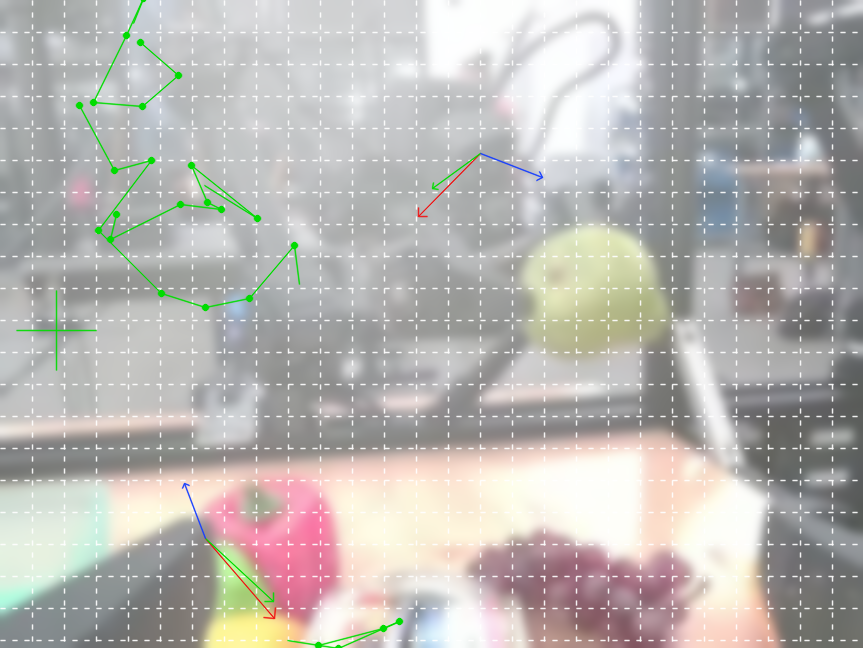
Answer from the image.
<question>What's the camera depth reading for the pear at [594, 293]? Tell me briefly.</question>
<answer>About 0.452 m from the camera.</answer>
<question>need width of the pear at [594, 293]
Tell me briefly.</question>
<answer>0.068 m, roughly.</answer>
